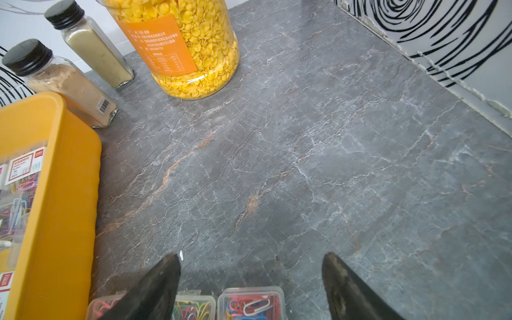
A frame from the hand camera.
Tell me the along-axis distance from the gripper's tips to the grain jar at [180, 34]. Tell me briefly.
16.2 cm in the pointing direction.
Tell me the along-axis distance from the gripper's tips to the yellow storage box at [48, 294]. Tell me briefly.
1.5 cm in the pointing direction.
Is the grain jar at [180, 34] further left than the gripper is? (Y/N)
Y.
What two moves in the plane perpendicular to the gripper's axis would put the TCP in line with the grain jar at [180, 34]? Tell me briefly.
Go 7.6 cm left and 11.4 cm up.
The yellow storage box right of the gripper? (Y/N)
N.
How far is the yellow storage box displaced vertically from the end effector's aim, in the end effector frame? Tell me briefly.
About 5.7 cm down.
